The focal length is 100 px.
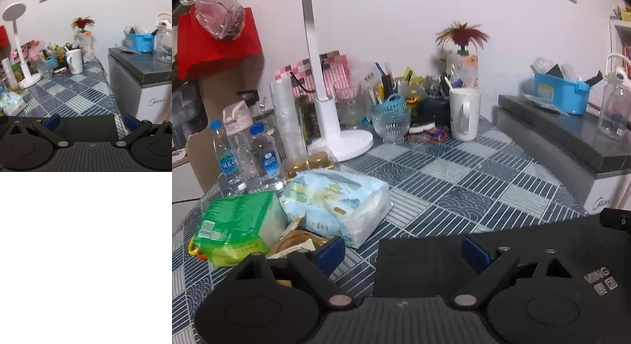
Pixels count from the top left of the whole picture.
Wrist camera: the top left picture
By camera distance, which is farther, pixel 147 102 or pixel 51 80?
pixel 51 80

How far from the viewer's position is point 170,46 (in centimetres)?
30.5

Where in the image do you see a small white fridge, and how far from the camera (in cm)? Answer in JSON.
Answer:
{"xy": [156, 100], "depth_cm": 34.8}

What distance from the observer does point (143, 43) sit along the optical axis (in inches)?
18.91

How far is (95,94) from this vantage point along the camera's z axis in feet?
1.138

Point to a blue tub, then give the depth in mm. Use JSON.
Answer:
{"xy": [139, 42], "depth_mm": 481}

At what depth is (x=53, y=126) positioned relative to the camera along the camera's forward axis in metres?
0.102

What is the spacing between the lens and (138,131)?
6.5 cm

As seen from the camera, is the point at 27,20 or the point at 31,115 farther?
the point at 27,20

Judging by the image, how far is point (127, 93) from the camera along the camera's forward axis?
0.474 meters

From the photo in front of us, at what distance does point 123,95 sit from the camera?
1.824 feet

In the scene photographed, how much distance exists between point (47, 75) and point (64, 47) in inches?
7.65

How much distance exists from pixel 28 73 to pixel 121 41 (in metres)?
0.755

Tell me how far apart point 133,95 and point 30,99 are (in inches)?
18.15

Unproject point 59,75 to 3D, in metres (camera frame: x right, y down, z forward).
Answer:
(-0.153, -0.062, 0.559)

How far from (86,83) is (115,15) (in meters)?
0.650

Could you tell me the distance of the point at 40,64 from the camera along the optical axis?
696 mm

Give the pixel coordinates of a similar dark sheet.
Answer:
[87, 127]

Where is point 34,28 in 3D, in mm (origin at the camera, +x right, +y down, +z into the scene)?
(-463, -510, 677)

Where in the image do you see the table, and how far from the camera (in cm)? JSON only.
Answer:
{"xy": [77, 95], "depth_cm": 36.0}

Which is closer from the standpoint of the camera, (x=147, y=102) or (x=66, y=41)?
(x=147, y=102)

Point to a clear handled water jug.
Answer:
(165, 44)
